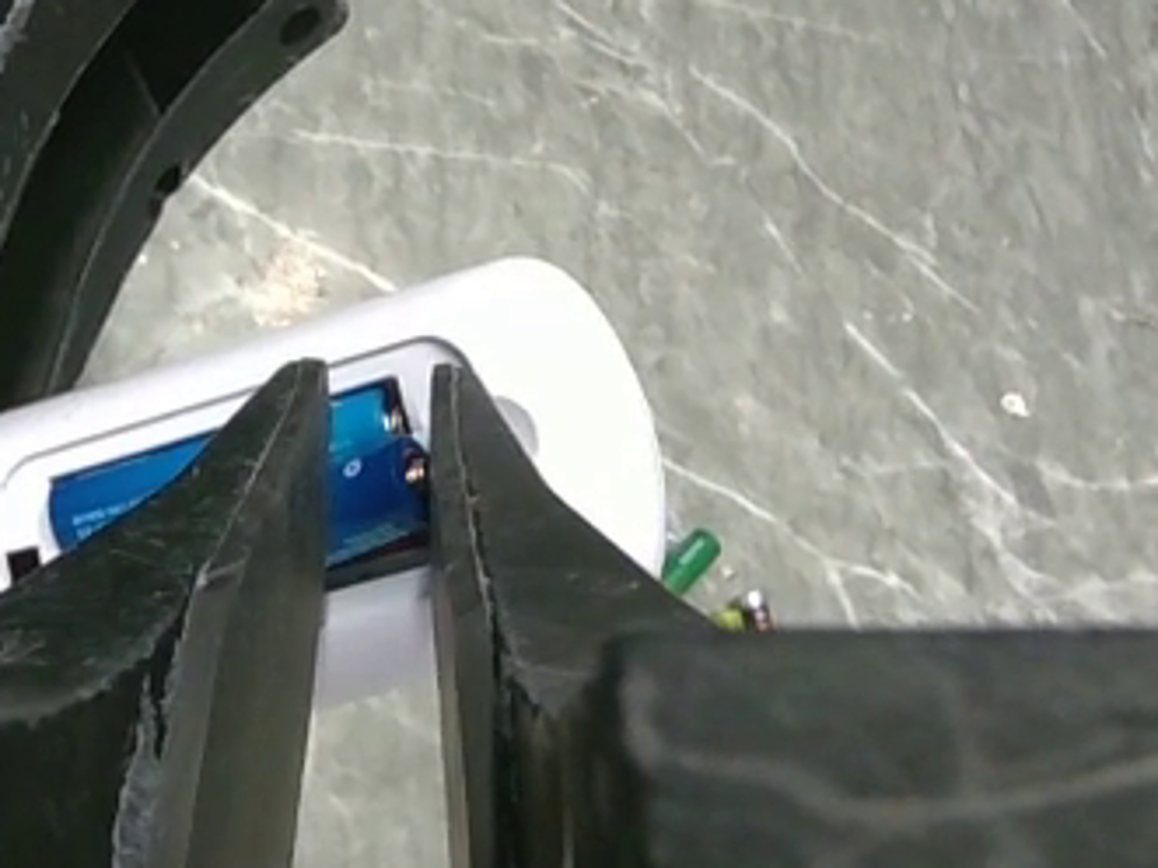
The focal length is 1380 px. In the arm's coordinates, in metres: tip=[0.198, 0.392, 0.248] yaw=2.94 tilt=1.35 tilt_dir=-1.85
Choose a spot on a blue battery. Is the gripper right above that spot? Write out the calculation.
Blue battery: pixel (379, 505)
Spot straight below the gripper: (360, 421)
Gap right in the image ~ 0.003 m
Gap up in the image ~ -0.010 m
Image right, in the arm's axes = (cos(yaw), sin(yaw)) = (cos(2.94), sin(2.94)) = (-0.980, 0.200)
Image up, in the arm's axes = (-sin(yaw), cos(yaw)) = (-0.200, -0.980)
Move = gap right * image right + gap up * image up = 0.003 * (-0.980, 0.200) + (-0.010) * (-0.200, -0.980) = (-0.001, 0.010) m
Target = tip + move = (0.198, 0.392) + (-0.001, 0.010) = (0.197, 0.402) m
Length of the move = sqrt((-0.001)**2 + 0.010**2) = 0.010 m
Lined up (within 0.02 m)? 0.010 < 0.02, so yes
